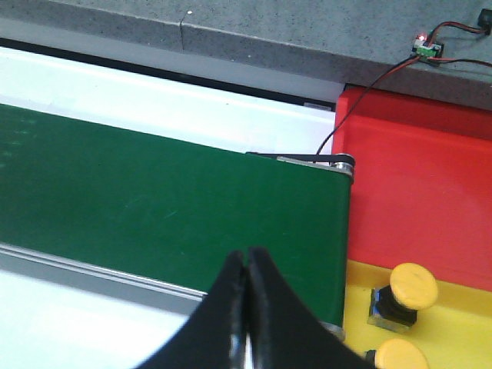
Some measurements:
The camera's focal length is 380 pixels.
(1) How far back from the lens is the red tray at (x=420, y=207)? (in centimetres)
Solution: ~44.1 cm
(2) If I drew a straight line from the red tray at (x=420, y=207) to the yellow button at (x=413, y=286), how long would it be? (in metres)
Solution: ~0.159 m
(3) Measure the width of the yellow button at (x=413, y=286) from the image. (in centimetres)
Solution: ~3.8 cm
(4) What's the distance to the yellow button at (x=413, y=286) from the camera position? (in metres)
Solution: ~0.307 m
